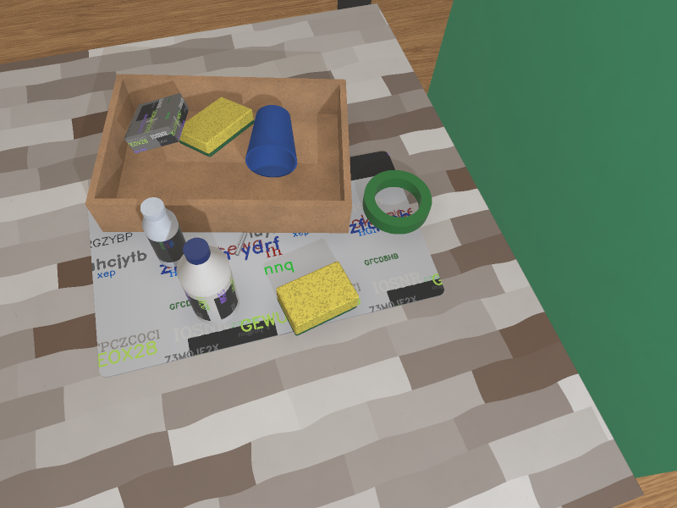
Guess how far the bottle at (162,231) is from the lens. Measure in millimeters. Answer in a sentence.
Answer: From where the picture was taken, the bottle at (162,231) is about 698 mm away.
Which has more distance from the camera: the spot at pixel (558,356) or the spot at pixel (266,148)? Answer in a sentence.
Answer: Comparing the spot at pixel (266,148) with the spot at pixel (558,356), the object at greater depth is the spot at pixel (266,148).
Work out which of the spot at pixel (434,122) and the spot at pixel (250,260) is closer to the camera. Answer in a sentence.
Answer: Between the spot at pixel (434,122) and the spot at pixel (250,260), the lens is nearest to the spot at pixel (250,260).
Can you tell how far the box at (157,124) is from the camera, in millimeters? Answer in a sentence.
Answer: The range from the camera to the box at (157,124) is 767 mm.
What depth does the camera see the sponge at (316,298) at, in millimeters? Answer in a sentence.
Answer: The estimated depth of the sponge at (316,298) from the camera is 725 mm.
